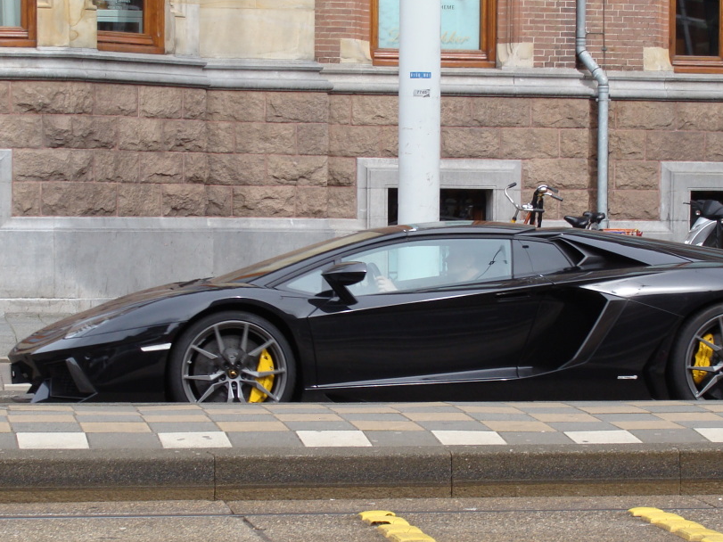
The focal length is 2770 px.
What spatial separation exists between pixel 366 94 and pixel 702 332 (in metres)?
16.0

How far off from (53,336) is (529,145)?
1723 centimetres

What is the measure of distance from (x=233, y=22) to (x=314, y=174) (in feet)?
6.43

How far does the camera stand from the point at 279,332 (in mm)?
15896

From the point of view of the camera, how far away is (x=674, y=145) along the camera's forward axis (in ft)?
109

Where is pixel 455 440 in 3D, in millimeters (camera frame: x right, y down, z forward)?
(448, 814, 13259)

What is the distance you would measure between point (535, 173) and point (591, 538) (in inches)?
853

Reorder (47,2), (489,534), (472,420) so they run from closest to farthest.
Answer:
(489,534), (472,420), (47,2)

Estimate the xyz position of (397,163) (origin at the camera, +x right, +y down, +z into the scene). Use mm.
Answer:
(415, -1249, 32177)

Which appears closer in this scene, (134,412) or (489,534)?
(489,534)

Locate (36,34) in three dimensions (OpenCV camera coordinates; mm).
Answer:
(-3349, -2443, 28603)

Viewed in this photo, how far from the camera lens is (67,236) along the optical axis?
28.3 meters

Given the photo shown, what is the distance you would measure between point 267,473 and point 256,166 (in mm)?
18611

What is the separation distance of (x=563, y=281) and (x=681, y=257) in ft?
3.27

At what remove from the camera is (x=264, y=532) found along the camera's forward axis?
11.4 meters

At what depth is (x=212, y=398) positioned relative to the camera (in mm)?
15764

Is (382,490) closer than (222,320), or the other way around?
(382,490)

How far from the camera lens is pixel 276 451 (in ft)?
41.8

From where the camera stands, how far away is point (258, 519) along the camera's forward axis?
1192 cm

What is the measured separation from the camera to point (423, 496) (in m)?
12.9

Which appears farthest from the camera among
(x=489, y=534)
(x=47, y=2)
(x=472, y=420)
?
(x=47, y=2)

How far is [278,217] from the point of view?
31375 mm

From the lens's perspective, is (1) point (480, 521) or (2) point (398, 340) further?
(2) point (398, 340)
